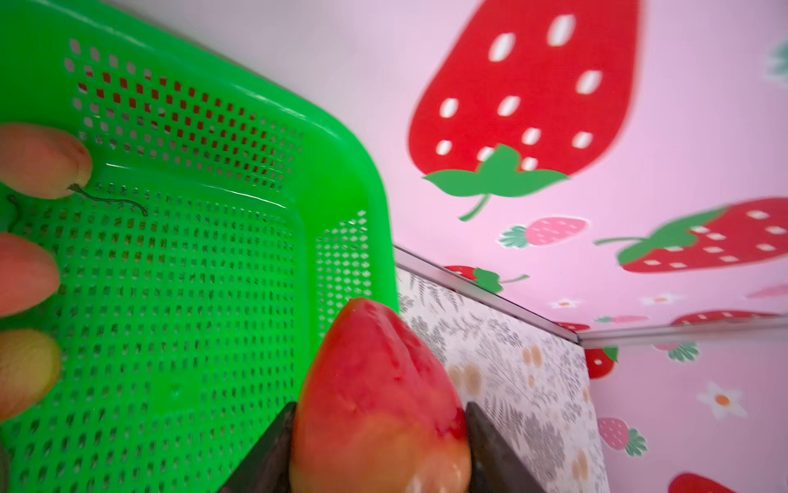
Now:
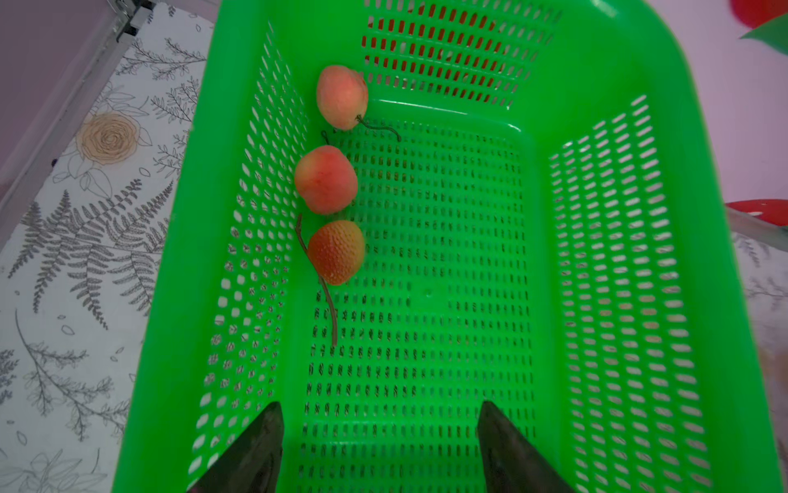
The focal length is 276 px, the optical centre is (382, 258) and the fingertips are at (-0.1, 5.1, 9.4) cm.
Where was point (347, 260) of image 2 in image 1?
[15, 393]
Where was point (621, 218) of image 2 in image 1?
[352, 294]
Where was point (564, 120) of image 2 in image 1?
[323, 212]
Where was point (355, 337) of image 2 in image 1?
[48, 476]
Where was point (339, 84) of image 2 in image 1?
[26, 152]
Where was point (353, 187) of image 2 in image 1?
[46, 283]
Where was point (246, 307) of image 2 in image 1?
out of view
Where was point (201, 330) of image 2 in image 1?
out of view
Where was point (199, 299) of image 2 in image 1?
out of view
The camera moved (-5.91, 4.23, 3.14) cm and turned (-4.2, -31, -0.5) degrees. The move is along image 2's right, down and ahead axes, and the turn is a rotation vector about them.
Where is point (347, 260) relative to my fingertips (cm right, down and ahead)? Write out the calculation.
Same point in image 1: (15, 393)
Lens distortion: small
Corrected for the turn = (15, 393) rotated by (4.2, 31, 0.5) degrees = (273, 325)
Disparity in x = 273 - 347 = -74 px
Pixels from centre = 273 - 382 = -109 px
Depth = (focal length × move right - pixels from centre × move ahead) / disparity = (276 × (-5.91) - (-109) × 3.14) / (-74) = (-1631.16 - (-342.26)) / (-74) = -1288.9 / (-74) = 17.4 cm
Right of the camera = (x - centre x) × depth / focal length = (347 - 382) × 17.4 / 276 = -2.2 cm
Down from the camera = (y - centre y) × depth / focal length = (260 - 258) × 17.4 / 276 = 0.1 cm
Offset = (right, down, depth) - fingertips = (-2.2, 0.1, 17.4) - (-0.1, 5.1, 9.4) = (-2.1, -5.0, 8.0) cm
If I closed now, would that point be between the fingertips? no
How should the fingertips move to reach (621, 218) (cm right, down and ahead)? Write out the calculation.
Same point in image 1: (352, 294)
Lens distortion: small
Corrected for the turn = (352, 294) rotated by (4.2, 31, 0.5) degrees = (509, 276)
Disparity in x = 509 - 621 = -112 px
Pixels from centre = 509 - 382 = 127 px
Depth = (focal length × move right - pixels from centre × move ahead) / disparity = (276 × (-5.91) - 127 × 3.14) / (-112) = (-1631.16 - 398.78) / (-112) = -2029.94 / (-112) = 18.1 cm
Right of the camera ≈ 15.8 cm
Down from the camera ≈ -2.5 cm
Offset = (right, down, depth) - fingertips = (15.8, -2.5, 18.1) - (-0.1, 5.1, 9.4) = (15.9, -7.6, 8.7) cm
If I closed now, would that point be between the fingertips? no
